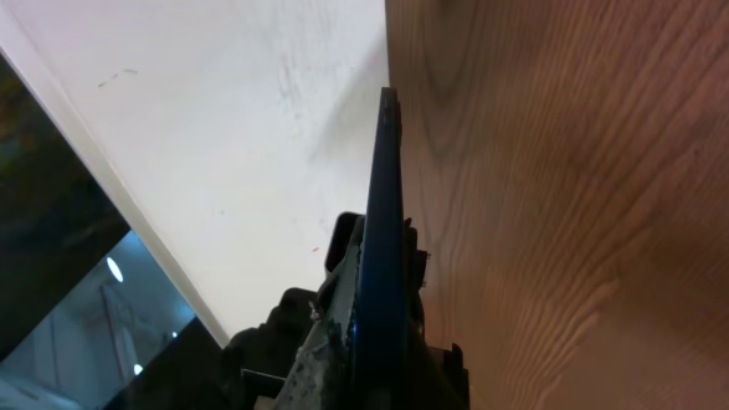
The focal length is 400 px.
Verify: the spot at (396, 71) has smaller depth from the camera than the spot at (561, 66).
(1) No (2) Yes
1
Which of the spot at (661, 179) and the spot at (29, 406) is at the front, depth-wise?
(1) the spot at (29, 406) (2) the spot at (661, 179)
2
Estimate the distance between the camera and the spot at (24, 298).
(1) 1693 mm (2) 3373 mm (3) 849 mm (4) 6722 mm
1
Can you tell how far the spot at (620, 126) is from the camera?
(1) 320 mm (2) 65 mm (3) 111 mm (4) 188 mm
1
